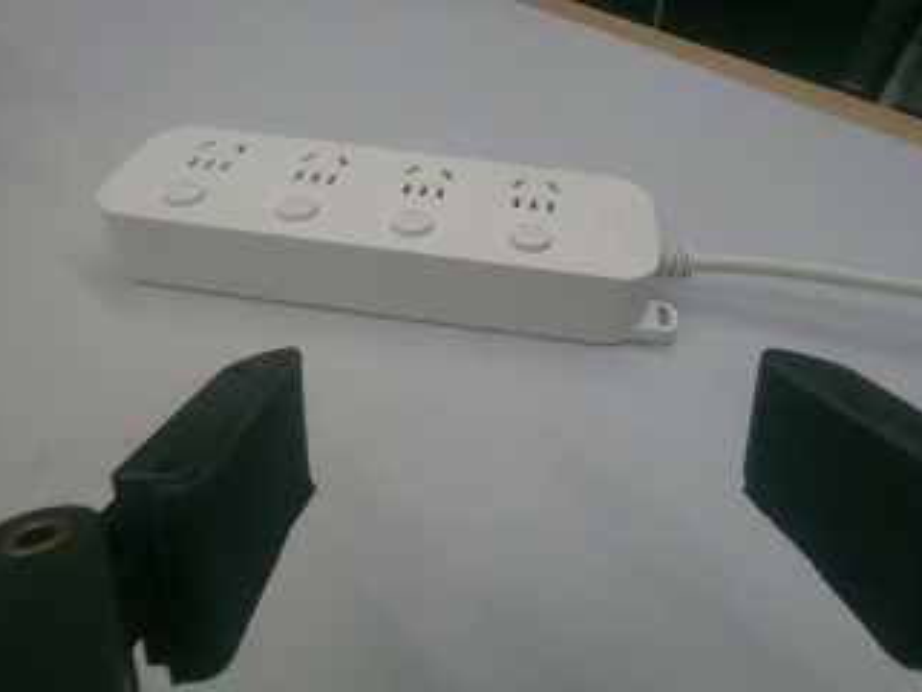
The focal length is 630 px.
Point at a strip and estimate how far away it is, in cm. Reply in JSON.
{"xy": [381, 229], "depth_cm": 21.8}
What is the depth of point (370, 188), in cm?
23.6
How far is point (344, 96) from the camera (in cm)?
36.2
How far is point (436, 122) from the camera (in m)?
0.346
